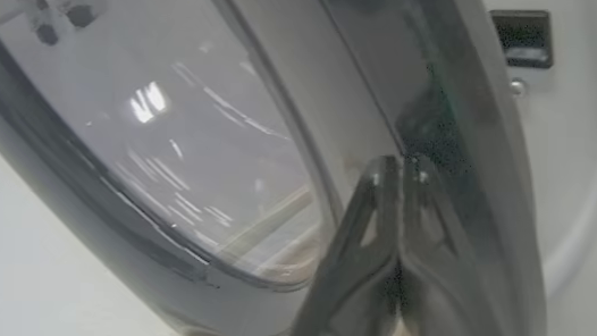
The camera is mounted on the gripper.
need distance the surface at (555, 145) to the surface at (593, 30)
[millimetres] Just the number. 61
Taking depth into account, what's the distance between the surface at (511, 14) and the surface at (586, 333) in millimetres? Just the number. 171
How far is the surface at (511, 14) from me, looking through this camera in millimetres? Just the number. 191
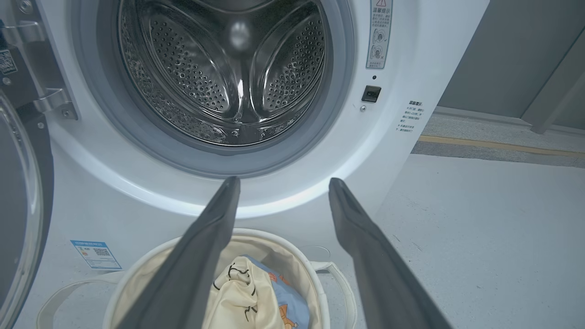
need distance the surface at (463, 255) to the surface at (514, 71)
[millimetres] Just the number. 1445
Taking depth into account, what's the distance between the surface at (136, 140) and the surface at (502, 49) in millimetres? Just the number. 1903
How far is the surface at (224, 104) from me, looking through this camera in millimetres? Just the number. 679
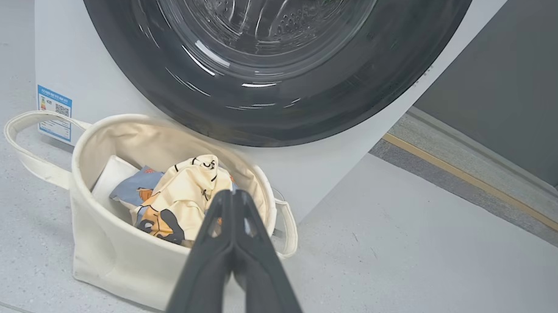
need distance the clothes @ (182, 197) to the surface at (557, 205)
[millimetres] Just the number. 2239
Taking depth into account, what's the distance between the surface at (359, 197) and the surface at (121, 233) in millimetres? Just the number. 865
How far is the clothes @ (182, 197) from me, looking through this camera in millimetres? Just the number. 388
